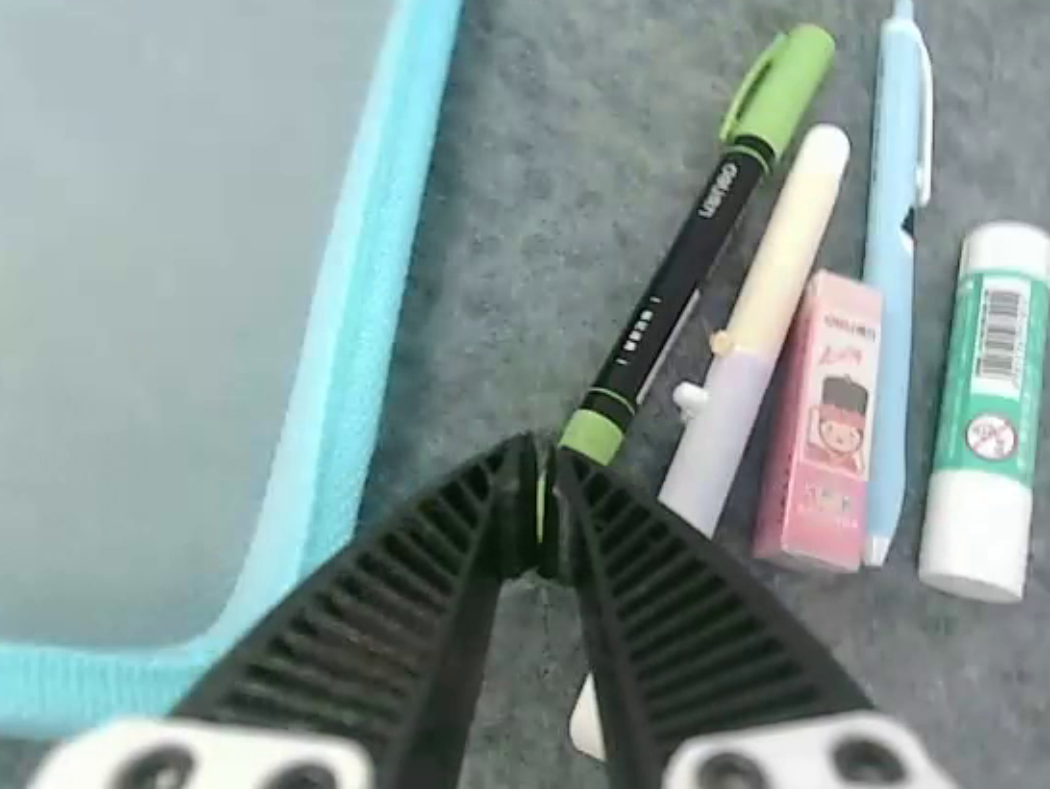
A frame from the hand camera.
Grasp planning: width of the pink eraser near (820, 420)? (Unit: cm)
1.8 cm
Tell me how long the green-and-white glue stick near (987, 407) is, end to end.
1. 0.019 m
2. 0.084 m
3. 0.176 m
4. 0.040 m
2.
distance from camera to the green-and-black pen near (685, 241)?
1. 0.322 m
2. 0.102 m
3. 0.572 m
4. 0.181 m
4.
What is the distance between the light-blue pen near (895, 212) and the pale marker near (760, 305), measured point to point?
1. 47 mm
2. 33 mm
1.
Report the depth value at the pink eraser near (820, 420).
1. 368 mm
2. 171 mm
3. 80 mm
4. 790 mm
2.
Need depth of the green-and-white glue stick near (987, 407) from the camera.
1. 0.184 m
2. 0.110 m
1.
